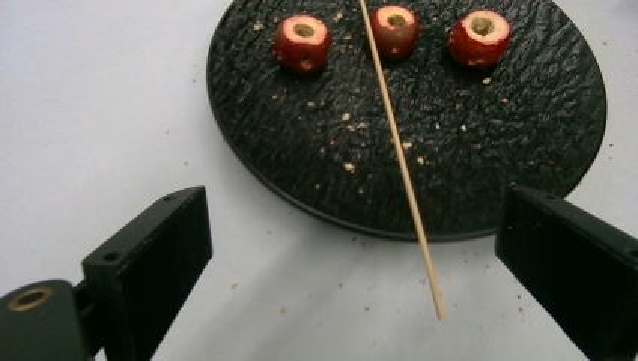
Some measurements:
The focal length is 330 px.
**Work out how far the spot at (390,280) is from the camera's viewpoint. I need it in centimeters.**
Seen from the camera, the spot at (390,280) lies at a depth of 14.5cm.

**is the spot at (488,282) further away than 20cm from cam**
No.

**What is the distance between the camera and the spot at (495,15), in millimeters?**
The camera sees the spot at (495,15) at a depth of 179mm.

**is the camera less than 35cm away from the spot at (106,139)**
Yes.

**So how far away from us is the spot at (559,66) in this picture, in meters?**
The spot at (559,66) lies at roughly 0.178m from the camera.

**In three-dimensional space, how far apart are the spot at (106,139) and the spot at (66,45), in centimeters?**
The vector from the spot at (106,139) to the spot at (66,45) has a length of 8.4cm.

